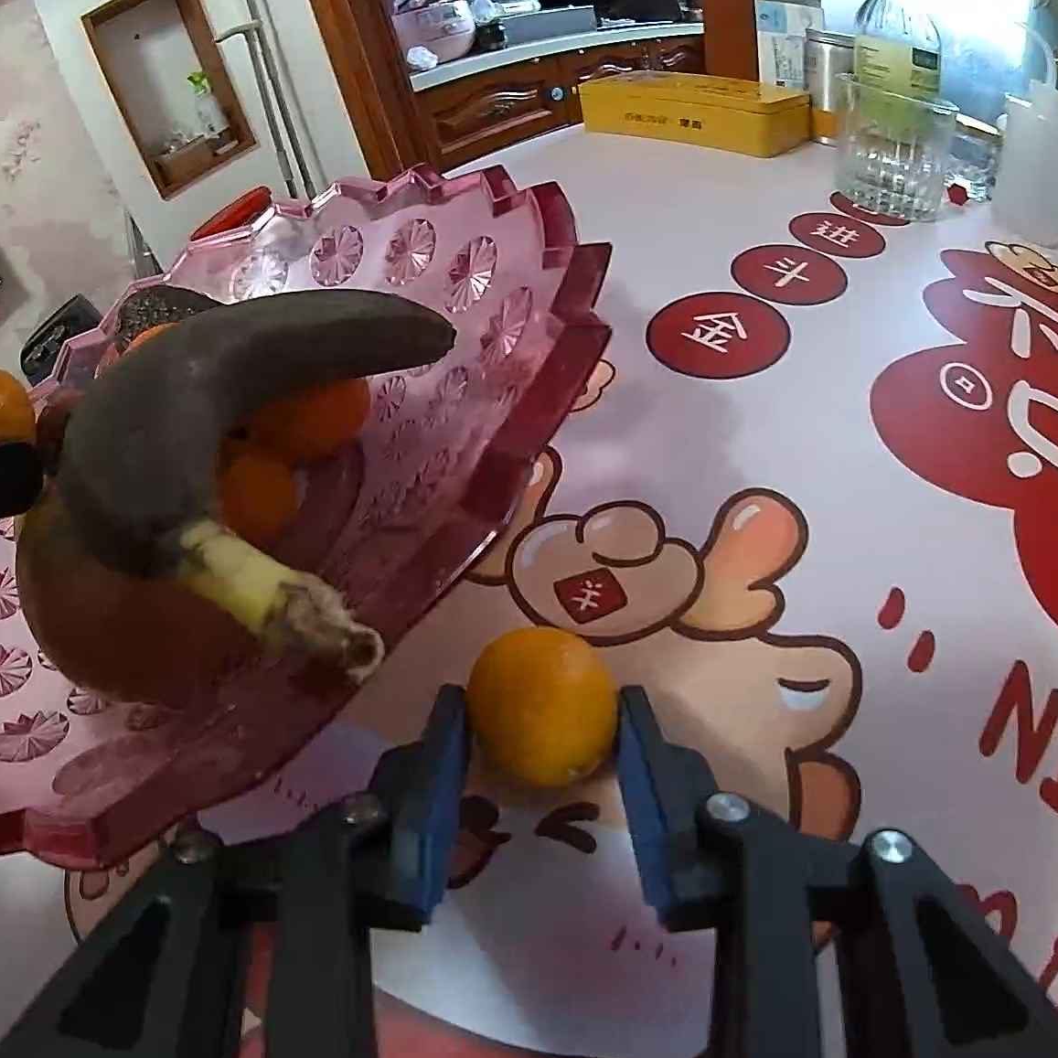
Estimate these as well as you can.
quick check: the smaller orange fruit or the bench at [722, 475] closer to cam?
The smaller orange fruit

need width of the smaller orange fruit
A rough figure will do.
Around 3 centimetres

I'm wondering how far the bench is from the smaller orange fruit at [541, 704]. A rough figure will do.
Around 9 centimetres

